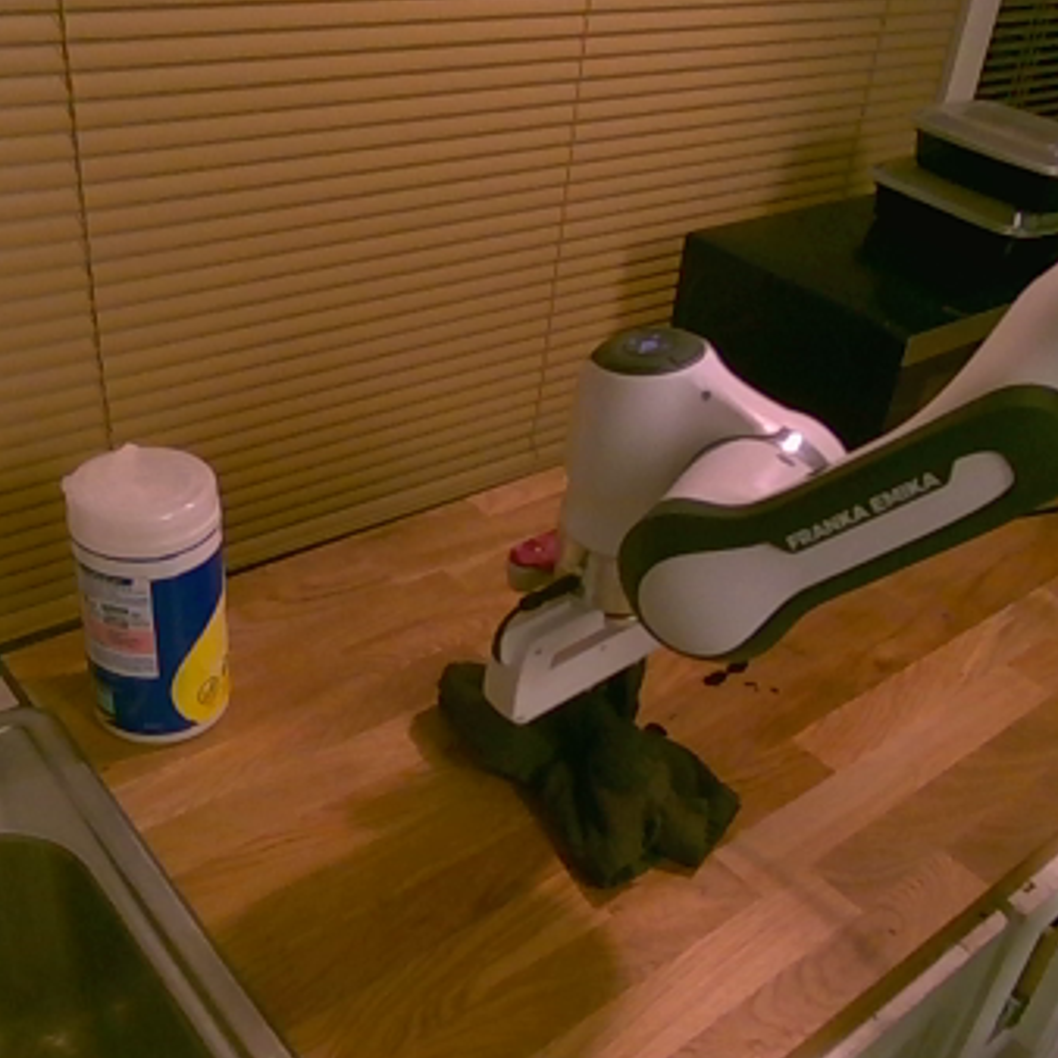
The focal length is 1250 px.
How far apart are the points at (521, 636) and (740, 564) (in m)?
0.199
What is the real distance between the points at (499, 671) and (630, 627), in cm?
10.0
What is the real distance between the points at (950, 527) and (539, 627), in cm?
28.7
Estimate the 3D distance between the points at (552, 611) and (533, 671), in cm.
4.1
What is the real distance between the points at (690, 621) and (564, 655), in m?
0.176
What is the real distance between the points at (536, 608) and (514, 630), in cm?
2.0
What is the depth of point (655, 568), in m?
0.667
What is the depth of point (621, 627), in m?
0.856
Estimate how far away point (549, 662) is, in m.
0.818
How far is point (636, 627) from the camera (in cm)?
86.4
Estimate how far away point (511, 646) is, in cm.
80.7
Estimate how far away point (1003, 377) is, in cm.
57.5
